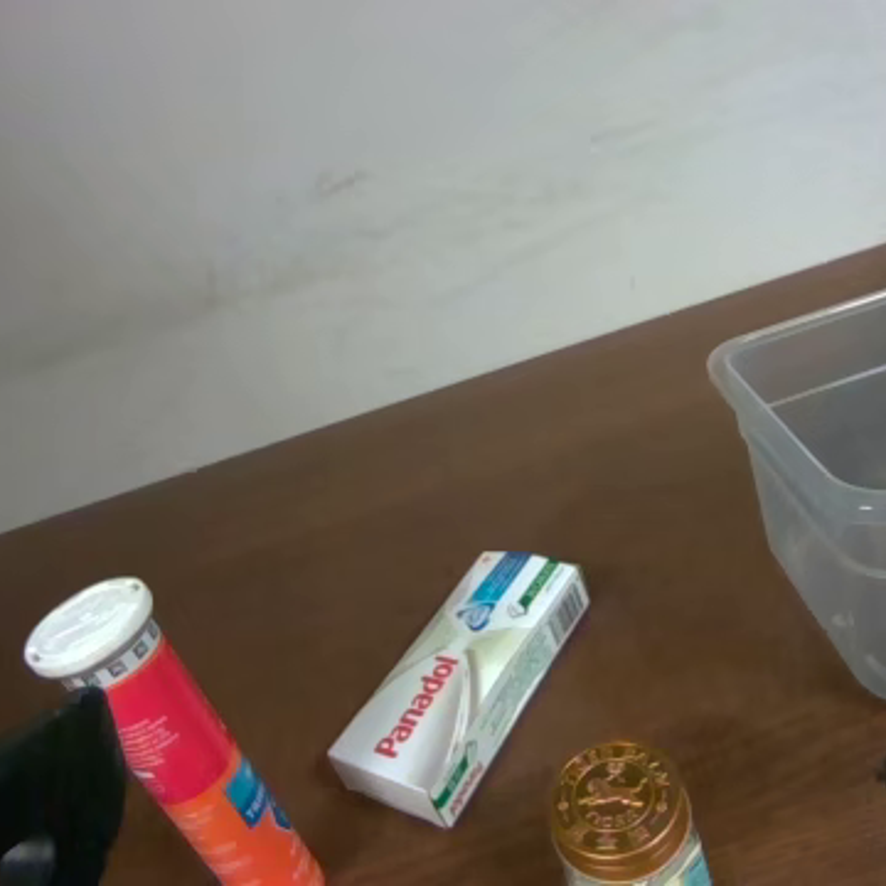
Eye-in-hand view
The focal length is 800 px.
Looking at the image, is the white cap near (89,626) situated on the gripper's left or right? left
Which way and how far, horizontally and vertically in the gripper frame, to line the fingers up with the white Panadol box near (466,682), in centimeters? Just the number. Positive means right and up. (-1.8, -14.4)
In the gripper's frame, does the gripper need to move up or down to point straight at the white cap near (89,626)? down
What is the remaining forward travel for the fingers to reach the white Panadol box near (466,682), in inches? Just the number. 6.4
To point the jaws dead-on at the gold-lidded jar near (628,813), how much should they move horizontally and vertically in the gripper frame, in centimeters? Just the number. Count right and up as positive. (3.1, -10.7)
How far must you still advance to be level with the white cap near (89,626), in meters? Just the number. 0.090
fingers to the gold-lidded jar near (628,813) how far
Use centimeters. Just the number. 13.4
